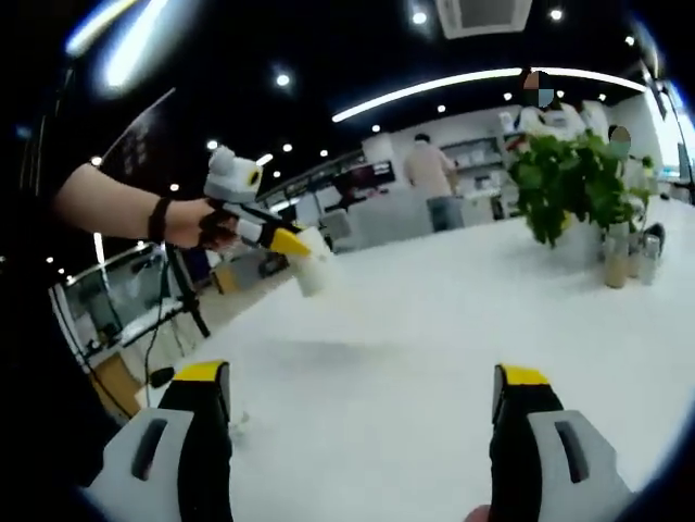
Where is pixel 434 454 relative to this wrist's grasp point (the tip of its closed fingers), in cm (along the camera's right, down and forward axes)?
(6.3, 13.0, 3.3)

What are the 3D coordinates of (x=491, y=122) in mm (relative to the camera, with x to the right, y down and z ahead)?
(2834, -3066, 3660)

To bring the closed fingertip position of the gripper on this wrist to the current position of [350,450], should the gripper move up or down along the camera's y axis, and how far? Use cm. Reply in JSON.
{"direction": "down", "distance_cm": 14.9}

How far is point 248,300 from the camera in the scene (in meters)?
3.957

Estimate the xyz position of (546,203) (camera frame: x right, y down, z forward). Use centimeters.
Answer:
(39.1, -12.8, 35.2)

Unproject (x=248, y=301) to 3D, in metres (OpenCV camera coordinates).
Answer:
(-2.046, 0.676, 3.855)

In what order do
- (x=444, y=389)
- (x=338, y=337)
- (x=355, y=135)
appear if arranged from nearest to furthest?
(x=444, y=389) → (x=338, y=337) → (x=355, y=135)

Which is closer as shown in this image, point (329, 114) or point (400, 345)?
point (400, 345)

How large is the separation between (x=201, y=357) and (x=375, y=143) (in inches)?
217.91

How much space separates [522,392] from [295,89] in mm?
3734

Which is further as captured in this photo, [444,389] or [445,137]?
[445,137]

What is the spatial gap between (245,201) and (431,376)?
1.195 ft

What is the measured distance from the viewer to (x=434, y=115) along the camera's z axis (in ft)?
13.726

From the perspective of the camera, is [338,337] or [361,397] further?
[338,337]

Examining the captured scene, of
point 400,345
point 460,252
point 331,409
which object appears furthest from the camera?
point 460,252

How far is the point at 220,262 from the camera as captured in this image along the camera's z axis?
15.481 ft

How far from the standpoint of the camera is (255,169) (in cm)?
28.7

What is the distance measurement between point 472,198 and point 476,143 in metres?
2.590

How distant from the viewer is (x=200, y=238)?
0.932ft

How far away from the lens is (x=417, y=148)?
2.265 meters

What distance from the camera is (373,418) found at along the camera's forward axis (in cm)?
23.5

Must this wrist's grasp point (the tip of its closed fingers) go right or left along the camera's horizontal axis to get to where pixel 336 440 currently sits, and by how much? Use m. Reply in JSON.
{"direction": "left", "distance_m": 0.039}

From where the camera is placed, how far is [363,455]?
0.184m

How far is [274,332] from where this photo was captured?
1.843 feet

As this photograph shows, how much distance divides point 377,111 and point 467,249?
4497 mm

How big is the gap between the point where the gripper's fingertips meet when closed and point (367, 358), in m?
0.253

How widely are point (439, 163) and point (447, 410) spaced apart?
2495mm
